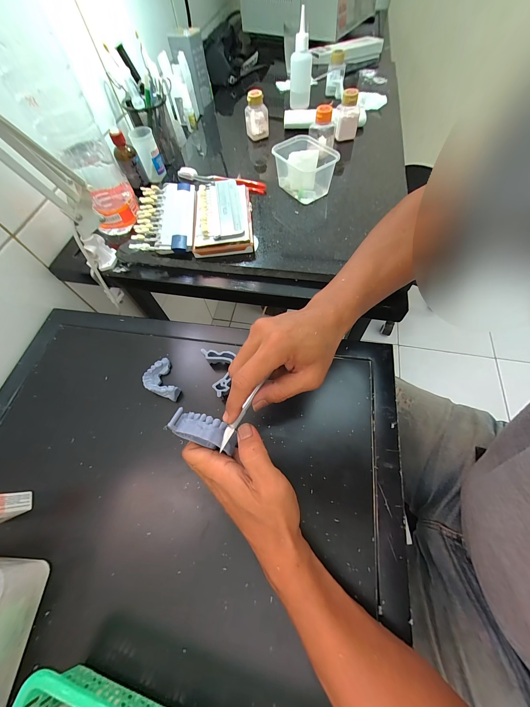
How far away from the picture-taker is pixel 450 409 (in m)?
0.468

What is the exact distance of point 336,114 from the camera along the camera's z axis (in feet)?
1.737

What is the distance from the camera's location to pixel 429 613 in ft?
1.128

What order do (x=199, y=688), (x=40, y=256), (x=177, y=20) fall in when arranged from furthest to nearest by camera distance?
(x=177, y=20) → (x=40, y=256) → (x=199, y=688)

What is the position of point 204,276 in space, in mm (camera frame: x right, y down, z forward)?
(-103, -130, 423)

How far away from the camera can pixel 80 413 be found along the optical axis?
369 mm

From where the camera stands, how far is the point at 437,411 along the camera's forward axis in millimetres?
462

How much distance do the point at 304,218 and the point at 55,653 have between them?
2.061 ft

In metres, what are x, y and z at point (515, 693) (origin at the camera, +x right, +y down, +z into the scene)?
(0.289, 0.391, 0.287)

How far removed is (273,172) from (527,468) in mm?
724

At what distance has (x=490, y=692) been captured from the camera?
289 millimetres

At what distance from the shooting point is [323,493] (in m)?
0.305

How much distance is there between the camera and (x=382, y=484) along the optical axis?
303 millimetres

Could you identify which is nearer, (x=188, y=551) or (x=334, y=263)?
(x=188, y=551)

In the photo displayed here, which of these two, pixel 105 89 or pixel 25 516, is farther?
pixel 105 89

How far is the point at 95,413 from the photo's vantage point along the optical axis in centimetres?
36.7

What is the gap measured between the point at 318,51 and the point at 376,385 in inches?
43.98

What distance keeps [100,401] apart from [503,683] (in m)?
0.618

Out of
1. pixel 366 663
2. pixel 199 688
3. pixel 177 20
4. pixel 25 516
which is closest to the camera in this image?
pixel 366 663

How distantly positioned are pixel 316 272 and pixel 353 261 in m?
0.074

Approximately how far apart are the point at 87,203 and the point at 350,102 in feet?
1.755

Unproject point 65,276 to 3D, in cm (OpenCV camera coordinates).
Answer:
(-36.4, -14.0, 45.4)

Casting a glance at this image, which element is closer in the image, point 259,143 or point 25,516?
point 25,516
